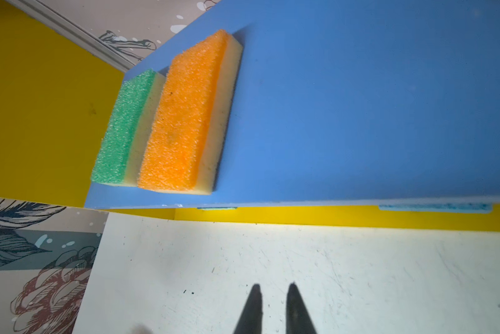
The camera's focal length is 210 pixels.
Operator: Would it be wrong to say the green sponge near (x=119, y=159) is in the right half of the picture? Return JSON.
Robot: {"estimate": "yes"}
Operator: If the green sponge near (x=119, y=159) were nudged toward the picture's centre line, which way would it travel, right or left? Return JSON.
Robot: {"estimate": "right"}
